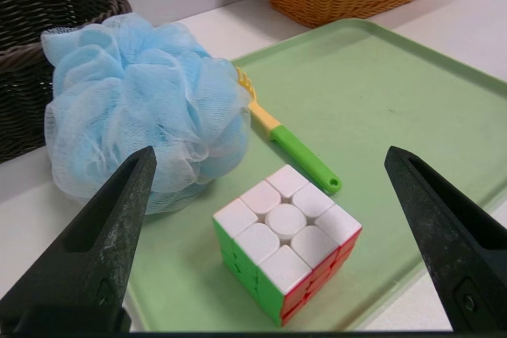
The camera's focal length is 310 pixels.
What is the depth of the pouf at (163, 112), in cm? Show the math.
Real size ≈ 11.6 cm
Edge pixels: (44, 117), (247, 109)
Apparent size = √((247 - 44)² + (117 - 109)²) = 203 px
Depth = focal length × real size / apparent size = 310 × 11.6 / 203 = 17.7 cm
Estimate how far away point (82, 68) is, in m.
0.167
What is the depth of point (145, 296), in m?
0.190
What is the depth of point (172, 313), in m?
0.183
